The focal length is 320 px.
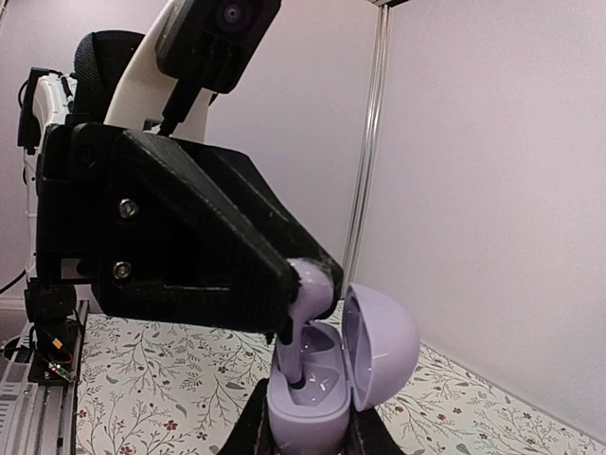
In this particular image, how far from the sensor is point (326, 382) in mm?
73

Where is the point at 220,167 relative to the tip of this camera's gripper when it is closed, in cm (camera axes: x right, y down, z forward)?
(-3.1, -7.2, 1.6)

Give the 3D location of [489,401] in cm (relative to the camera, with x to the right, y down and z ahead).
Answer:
(34.3, 32.6, 46.9)

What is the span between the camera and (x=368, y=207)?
3.068 ft

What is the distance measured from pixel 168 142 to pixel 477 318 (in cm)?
69.6

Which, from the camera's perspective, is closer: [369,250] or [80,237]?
[80,237]

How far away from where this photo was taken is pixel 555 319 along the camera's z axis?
45.7cm

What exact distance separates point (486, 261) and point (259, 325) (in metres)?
0.663

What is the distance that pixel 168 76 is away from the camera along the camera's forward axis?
0.378ft

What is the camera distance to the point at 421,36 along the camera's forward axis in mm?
758

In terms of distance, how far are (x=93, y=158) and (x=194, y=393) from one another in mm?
450

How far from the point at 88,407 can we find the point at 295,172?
702 millimetres

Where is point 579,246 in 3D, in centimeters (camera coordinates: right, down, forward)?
(49.4, 3.9, 43.2)

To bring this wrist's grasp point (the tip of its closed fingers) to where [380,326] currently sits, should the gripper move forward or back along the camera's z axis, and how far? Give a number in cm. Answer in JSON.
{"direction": "back", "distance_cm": 2.5}

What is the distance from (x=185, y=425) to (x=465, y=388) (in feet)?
1.640

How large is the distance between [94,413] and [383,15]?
1.194 metres

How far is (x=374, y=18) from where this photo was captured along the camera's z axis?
865 mm

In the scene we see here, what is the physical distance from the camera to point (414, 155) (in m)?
0.793

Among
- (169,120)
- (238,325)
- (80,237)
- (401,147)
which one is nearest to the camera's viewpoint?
(238,325)

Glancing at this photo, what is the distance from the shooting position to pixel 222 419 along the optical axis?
38.7 centimetres

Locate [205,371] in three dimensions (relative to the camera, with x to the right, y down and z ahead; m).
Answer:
(-0.167, 0.248, 0.495)

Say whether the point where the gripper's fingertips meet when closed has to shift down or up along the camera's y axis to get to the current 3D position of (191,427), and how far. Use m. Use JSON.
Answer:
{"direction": "down", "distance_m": 0.220}

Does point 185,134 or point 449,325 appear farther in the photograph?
point 449,325

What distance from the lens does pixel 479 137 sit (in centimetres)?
62.5

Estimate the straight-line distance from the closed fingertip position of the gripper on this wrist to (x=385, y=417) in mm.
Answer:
438

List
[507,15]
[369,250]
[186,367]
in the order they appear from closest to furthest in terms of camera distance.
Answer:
[186,367]
[507,15]
[369,250]
